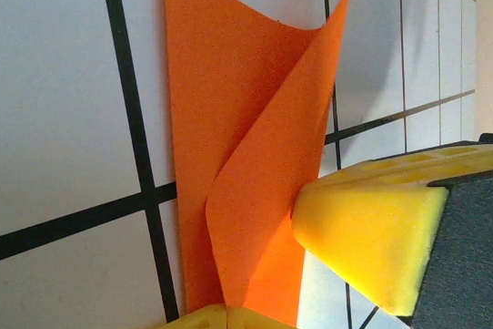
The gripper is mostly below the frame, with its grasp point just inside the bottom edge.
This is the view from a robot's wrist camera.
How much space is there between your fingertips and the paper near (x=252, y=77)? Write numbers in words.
seven centimetres
